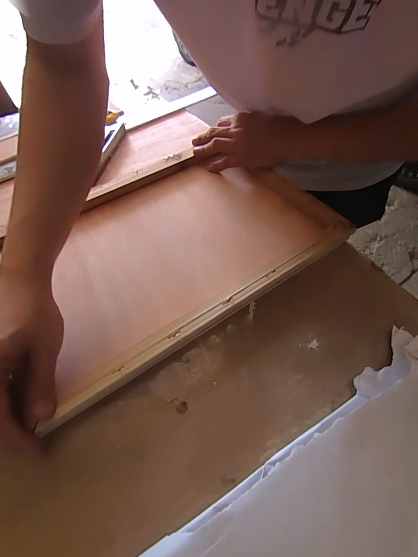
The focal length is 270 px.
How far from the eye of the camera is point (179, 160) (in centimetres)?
46.4

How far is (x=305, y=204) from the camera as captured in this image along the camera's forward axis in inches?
15.31

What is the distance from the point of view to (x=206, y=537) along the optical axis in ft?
0.583

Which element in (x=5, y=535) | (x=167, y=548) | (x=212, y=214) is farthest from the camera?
(x=212, y=214)

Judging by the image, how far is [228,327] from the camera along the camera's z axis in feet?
0.981

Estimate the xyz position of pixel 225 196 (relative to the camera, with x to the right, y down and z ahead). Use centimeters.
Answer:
(2.7, -12.2, 42.5)

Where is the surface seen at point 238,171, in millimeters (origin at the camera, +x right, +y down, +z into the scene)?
(50, -169, 451)

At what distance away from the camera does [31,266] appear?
25.6 centimetres

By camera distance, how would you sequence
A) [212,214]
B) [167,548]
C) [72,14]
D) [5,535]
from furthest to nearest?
[212,214] > [72,14] > [5,535] > [167,548]

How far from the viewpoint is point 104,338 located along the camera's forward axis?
29.6 cm

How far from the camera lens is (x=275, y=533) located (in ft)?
0.580

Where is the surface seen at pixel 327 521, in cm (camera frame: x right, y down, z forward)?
(8.6, 17.6, 17.7)

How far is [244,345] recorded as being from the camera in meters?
0.287

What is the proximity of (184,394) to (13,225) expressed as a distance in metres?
0.229

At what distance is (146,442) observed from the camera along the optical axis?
23.8cm

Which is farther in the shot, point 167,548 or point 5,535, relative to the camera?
point 5,535

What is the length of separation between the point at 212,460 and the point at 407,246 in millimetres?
1515

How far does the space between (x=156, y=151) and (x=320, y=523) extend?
55.4 centimetres

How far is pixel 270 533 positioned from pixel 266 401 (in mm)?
100

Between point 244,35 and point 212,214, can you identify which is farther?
point 212,214

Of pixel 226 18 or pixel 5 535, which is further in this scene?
pixel 226 18

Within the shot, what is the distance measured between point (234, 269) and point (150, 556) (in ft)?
0.889

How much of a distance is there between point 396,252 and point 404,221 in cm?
23.6
